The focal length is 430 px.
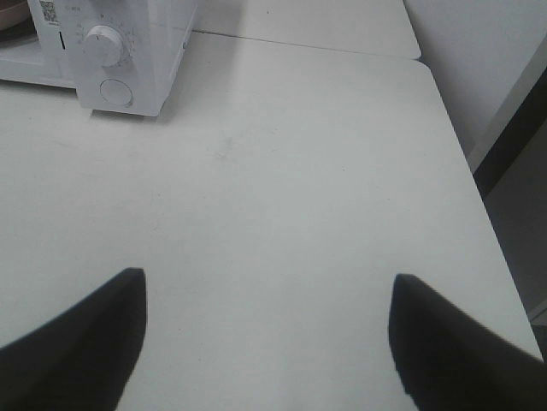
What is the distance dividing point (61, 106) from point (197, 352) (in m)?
0.35

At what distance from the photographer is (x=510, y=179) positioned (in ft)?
3.53

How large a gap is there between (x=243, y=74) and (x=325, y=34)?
18.9cm

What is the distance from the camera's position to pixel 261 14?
2.408ft

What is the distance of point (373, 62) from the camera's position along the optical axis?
67.0 centimetres

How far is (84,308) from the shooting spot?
88mm

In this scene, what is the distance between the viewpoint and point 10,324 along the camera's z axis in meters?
0.34

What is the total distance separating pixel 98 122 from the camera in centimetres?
51.3

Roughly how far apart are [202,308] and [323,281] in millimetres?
113

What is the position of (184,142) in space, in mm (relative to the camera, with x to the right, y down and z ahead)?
(-106, -56, 505)

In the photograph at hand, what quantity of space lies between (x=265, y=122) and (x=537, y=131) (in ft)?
2.48

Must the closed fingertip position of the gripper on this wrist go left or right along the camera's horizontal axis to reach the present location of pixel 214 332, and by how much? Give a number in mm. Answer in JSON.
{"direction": "left", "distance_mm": 49}

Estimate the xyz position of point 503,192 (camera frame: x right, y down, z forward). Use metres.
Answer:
(0.585, 0.006, 1.097)

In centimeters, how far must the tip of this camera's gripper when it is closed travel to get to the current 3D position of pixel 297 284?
27.7

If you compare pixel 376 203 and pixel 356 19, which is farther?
pixel 356 19

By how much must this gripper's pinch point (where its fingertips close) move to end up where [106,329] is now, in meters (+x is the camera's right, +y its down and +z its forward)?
(-0.033, -0.004, -0.035)

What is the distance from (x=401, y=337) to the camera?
0.12 m

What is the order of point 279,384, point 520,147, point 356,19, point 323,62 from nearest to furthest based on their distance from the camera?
point 279,384, point 323,62, point 356,19, point 520,147

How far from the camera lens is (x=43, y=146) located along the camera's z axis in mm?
476

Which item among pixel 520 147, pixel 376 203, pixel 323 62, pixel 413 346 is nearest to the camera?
pixel 413 346

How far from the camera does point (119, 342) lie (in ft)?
0.31

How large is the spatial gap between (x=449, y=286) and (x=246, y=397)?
0.709 feet

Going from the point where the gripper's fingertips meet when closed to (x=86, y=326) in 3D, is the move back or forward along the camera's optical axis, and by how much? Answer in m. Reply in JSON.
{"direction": "back", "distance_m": 0.040}

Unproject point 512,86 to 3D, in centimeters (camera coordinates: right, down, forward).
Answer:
(30.6, -13.2, 55.3)

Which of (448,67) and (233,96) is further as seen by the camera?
(448,67)

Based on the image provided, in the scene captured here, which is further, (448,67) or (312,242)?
(448,67)

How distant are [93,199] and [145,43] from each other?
16.9cm
